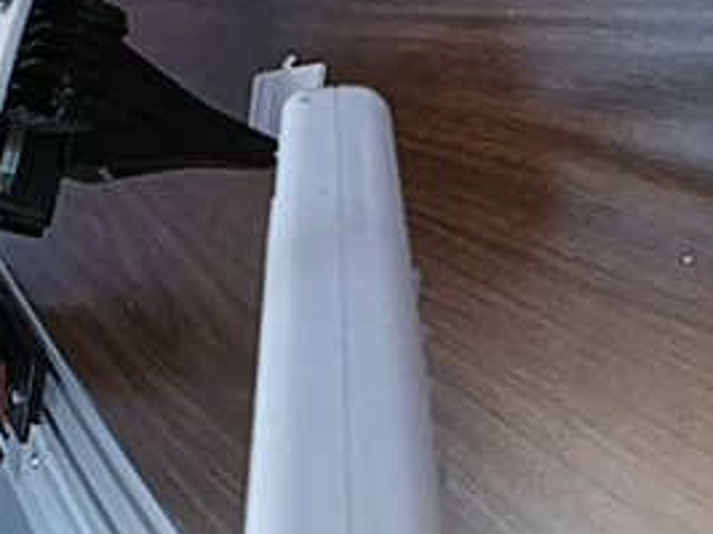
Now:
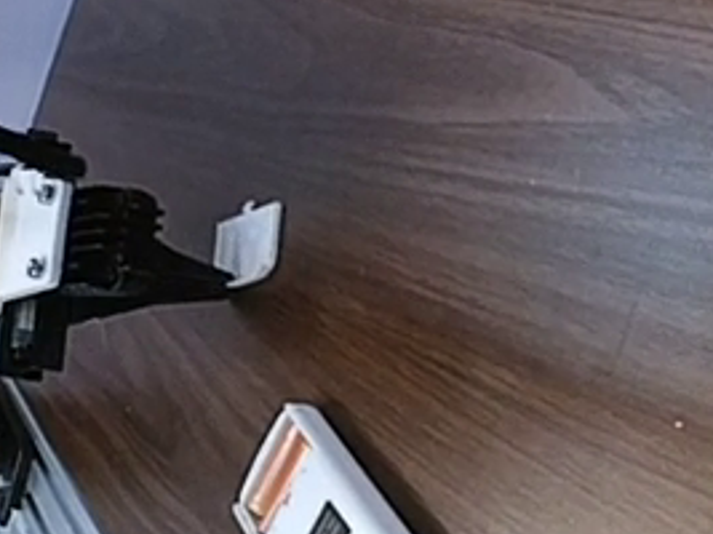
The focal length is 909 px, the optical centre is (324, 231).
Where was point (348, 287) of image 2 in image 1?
hidden
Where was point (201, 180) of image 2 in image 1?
[181, 60]
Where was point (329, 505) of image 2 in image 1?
hidden
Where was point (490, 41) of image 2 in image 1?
out of view
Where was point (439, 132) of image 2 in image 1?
out of view
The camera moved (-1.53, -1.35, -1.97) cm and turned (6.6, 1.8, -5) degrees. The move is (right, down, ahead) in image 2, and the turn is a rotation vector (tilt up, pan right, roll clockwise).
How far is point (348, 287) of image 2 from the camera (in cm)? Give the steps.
Match in image 1: hidden, so can't triangulate
Depth by eye ≈ 34.0 cm
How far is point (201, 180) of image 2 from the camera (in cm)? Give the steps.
Match in image 1: (181, 60)
Lens distortion: small
Without the rotation = (181, 60) rotated by (-6.6, -1.8, 5) degrees = (165, 153)
Shift in x = 165 - 201 = -36 px
Pixels from centre = 165 - 324 = -159 px
Depth = (focal length × move right - pixels from centre × move ahead) / shift = (909 × (-1.53) - (-159) × (-1.97)) / (-36) = (-1390.77 - 313.23) / (-36) = -1704 / (-36) = 47.3 cm
